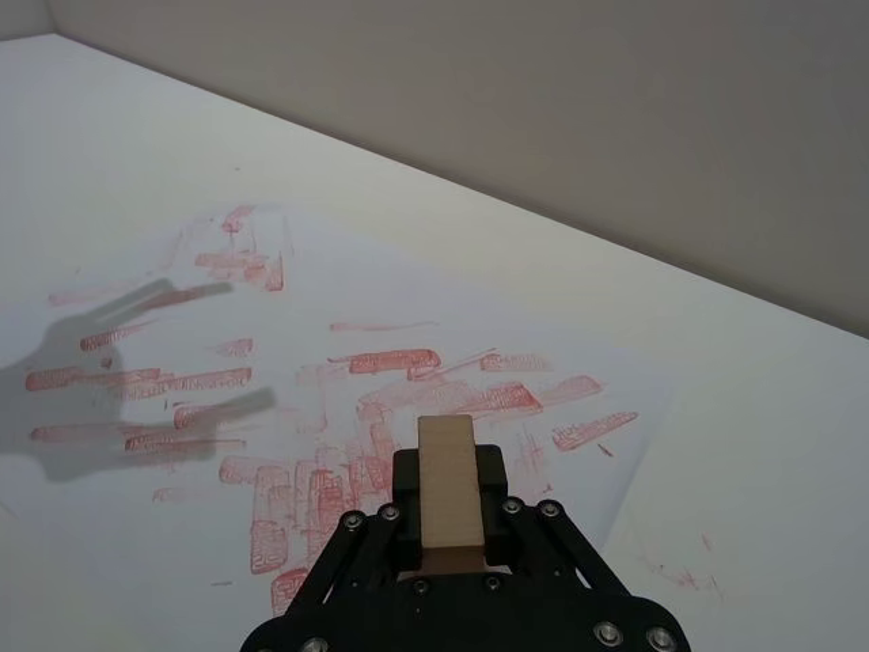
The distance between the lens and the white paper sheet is 22.2 cm.
